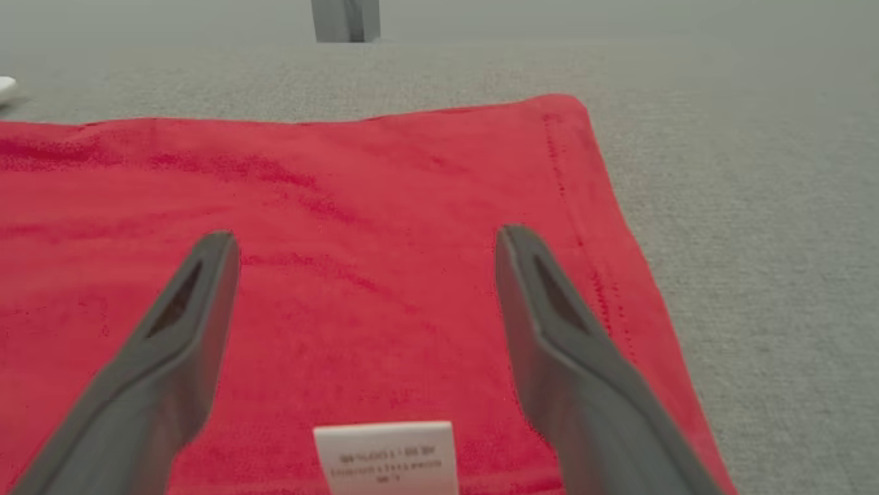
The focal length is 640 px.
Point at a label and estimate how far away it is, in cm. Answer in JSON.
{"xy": [390, 460], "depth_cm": 12.3}
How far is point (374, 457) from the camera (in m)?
0.12
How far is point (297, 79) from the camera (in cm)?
32.5
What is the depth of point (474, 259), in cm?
20.3
